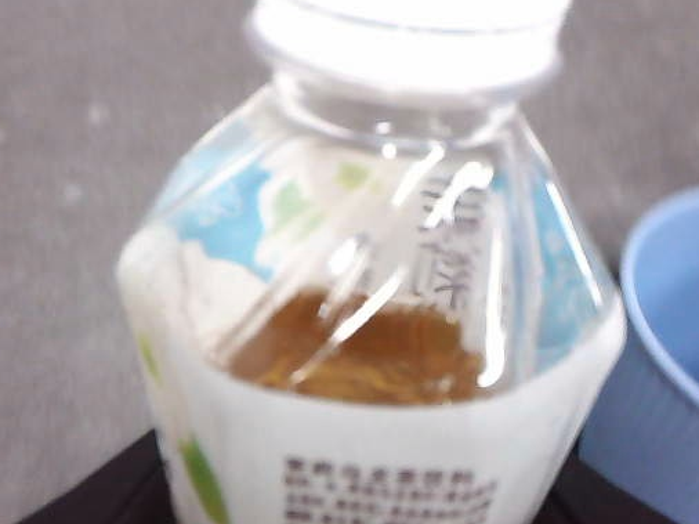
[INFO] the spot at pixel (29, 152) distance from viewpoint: 40 cm.
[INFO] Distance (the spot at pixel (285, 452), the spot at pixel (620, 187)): 33 cm.
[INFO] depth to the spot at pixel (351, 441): 6 cm.
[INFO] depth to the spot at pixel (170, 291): 24 cm.
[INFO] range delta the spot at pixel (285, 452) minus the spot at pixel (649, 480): -14 cm.
